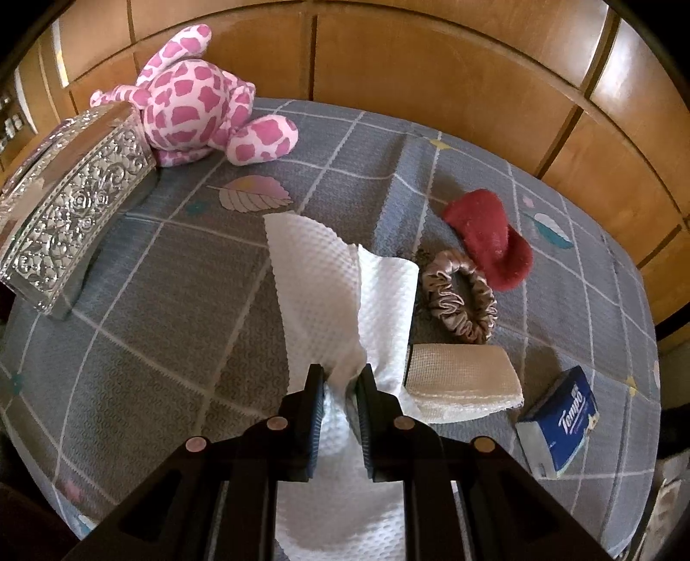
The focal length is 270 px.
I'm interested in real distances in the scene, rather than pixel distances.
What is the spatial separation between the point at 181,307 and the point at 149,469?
0.347 feet

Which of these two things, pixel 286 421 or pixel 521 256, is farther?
pixel 521 256

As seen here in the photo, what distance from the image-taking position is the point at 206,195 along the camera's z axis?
19.5 centimetres

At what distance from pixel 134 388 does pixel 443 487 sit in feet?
0.55

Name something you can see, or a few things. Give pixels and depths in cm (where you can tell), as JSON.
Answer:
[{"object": "pink spotted plush", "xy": [194, 103], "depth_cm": 14.0}, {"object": "grey checked bed", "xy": [172, 280], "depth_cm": 15.7}, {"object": "satin scrunchie", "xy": [460, 297]}, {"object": "embossed silver box", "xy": [73, 215]}, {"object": "blue Tempo tissue pack", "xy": [559, 423]}, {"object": "white paper towel", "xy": [327, 275], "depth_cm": 13.5}]

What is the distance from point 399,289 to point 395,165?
15.8 cm

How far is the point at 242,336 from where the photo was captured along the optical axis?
5.76 inches

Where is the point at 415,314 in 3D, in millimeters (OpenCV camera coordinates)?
(48, 9, 163)

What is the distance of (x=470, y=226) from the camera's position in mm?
185

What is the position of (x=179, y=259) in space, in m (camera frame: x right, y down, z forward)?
(-0.116, -0.030, 0.165)

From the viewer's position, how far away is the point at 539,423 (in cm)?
11.2

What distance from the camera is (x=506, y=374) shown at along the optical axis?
0.395 ft

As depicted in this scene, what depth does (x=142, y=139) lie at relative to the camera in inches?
5.74

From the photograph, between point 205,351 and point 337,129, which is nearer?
point 205,351

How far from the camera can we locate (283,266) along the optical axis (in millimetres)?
140

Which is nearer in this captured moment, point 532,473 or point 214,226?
point 532,473

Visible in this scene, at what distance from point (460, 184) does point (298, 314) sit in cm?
21.6

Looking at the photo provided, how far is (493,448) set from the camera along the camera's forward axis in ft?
0.21
